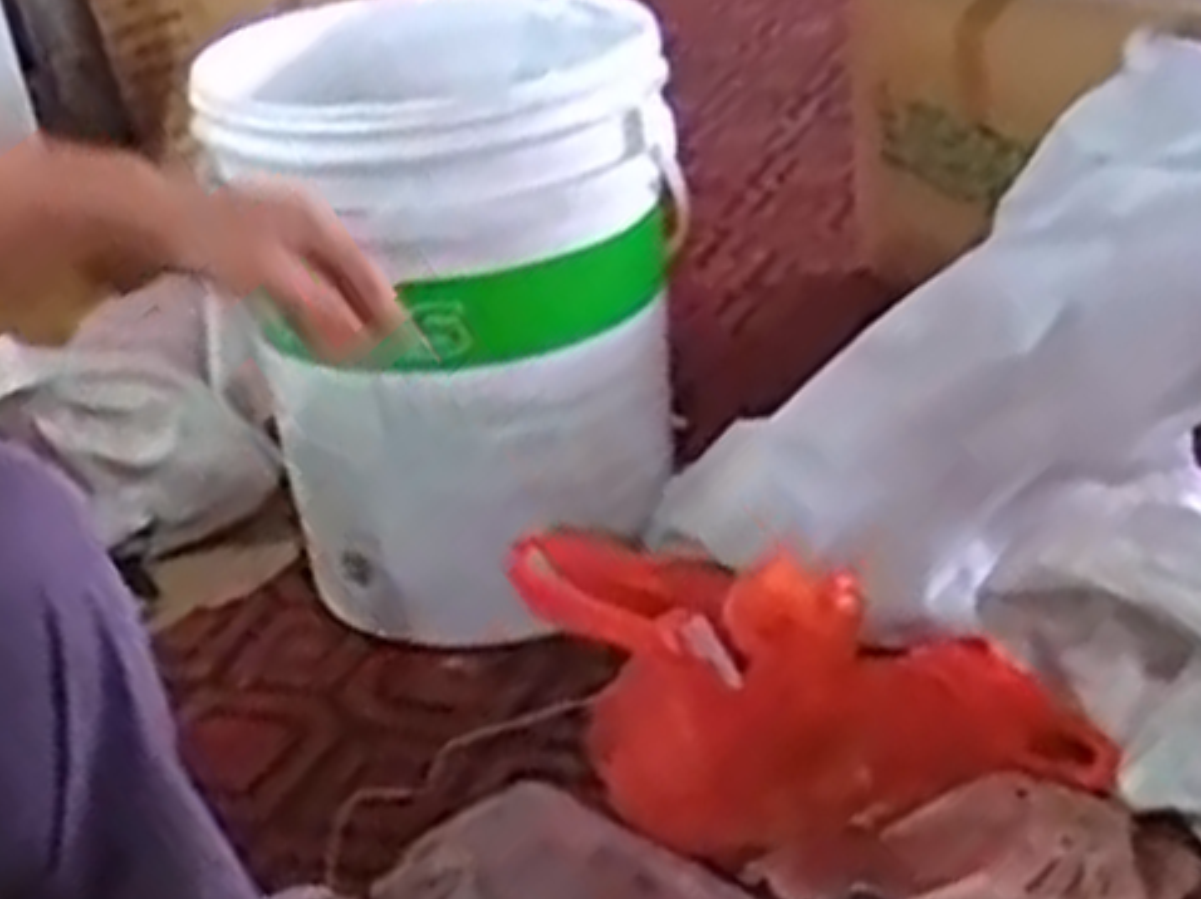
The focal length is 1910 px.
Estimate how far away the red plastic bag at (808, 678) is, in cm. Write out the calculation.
Opposite edges: (513, 549), (1113, 784)
True span ~ 35.4 cm
Apparent span = sqrt((1113 - 513)**2 + (784 - 549)**2) = 644 px
Depth = focal length * true span / apparent span = 1910 * 35.4 / 644 = 105.0 cm
